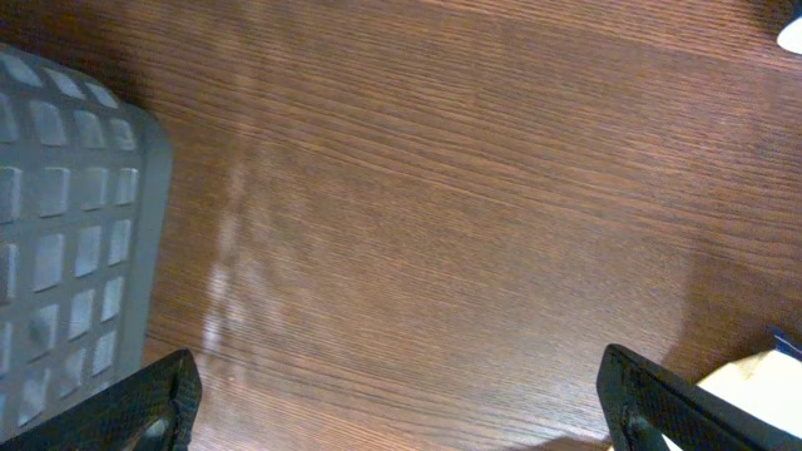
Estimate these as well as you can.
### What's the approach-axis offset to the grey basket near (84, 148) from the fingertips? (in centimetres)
12.4 cm.

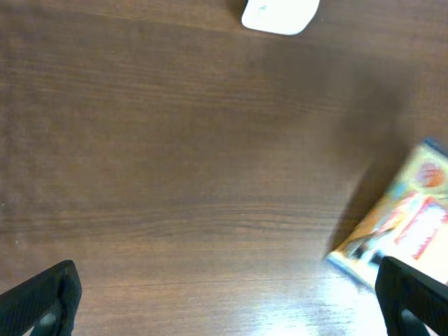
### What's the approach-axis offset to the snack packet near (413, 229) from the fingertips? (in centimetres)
26.8 cm.

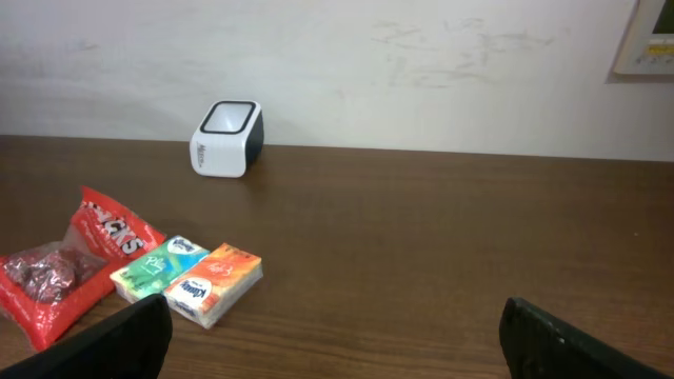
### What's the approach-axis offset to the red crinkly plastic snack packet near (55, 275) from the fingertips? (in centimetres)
15.8 cm.

